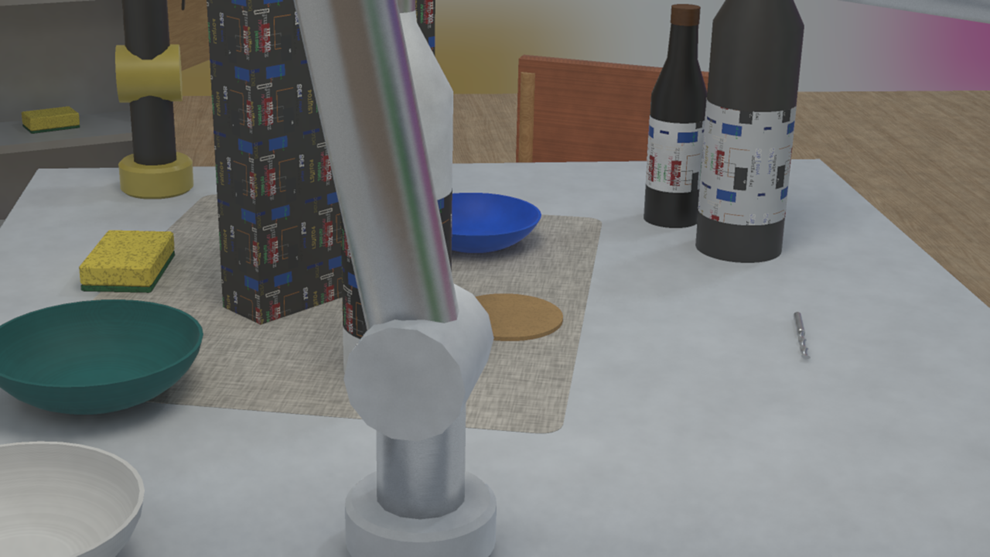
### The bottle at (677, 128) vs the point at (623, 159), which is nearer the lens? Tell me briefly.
The bottle at (677, 128), it seems.

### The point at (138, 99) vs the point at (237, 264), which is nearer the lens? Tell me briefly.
The point at (237, 264), it seems.

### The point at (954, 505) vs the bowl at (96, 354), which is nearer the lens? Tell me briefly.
The point at (954, 505), it seems.

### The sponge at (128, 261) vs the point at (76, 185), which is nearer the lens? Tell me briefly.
The sponge at (128, 261), it seems.

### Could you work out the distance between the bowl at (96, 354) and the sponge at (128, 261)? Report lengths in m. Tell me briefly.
About 0.17 m.

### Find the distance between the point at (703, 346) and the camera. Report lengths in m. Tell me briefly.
I'd estimate 1.22 m.

